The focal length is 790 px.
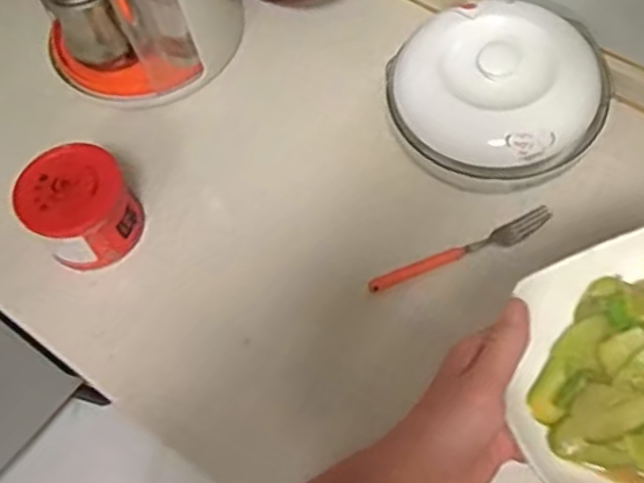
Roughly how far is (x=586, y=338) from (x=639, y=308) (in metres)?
0.037

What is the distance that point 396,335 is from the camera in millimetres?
770

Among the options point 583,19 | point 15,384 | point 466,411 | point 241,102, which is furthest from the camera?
point 15,384

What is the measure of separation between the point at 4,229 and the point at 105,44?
0.761 feet

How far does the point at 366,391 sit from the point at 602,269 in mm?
327

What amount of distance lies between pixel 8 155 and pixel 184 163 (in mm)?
214

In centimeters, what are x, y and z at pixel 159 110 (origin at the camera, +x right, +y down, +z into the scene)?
(-18.2, -14.9, 90.7)

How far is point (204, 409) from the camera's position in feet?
2.466

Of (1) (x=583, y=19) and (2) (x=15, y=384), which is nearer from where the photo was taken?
(1) (x=583, y=19)

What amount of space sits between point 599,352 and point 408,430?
125mm

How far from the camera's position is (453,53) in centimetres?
75.2

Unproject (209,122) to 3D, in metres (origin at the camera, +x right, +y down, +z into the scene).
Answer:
(-0.123, -0.132, 0.884)

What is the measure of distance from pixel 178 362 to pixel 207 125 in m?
0.269

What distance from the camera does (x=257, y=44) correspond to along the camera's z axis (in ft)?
3.022

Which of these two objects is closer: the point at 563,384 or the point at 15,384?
the point at 563,384

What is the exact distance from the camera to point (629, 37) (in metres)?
0.771

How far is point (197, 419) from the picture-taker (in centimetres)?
74.9

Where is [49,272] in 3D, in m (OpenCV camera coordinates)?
(-0.275, 0.030, 0.836)

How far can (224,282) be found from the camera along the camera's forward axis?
2.607ft

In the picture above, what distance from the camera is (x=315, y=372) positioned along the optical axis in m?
0.759

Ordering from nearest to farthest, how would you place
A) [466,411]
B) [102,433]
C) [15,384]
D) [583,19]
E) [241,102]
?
[466,411] → [583,19] → [241,102] → [15,384] → [102,433]

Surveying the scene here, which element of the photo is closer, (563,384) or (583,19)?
(563,384)

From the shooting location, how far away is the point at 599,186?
0.818 meters
